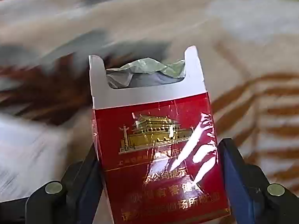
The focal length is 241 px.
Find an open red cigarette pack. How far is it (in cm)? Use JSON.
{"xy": [158, 161], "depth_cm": 9.7}
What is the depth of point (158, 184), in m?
0.095
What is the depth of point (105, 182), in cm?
9.4
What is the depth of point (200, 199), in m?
0.096
